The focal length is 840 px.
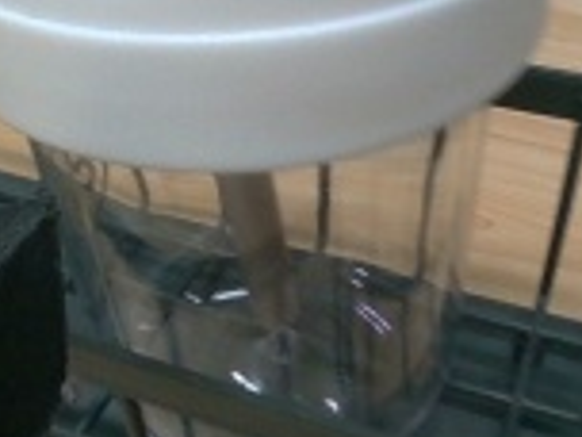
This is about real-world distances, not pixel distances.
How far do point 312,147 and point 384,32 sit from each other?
0.015 metres

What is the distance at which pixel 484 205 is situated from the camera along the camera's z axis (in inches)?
11.09

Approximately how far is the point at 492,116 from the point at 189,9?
0.250m

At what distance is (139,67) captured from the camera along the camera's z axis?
0.091m

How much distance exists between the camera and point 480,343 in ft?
0.631

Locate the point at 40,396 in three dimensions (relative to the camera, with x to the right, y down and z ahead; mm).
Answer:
(-27, 19, 89)

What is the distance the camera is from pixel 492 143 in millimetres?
307

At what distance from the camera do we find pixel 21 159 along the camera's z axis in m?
0.311

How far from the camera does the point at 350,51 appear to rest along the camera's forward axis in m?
0.089

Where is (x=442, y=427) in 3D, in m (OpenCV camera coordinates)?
(0.033, 0.045, 0.180)

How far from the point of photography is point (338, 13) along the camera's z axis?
87mm

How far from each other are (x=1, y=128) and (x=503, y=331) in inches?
8.62

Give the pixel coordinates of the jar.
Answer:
(262, 308)

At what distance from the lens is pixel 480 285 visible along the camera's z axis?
0.255 metres
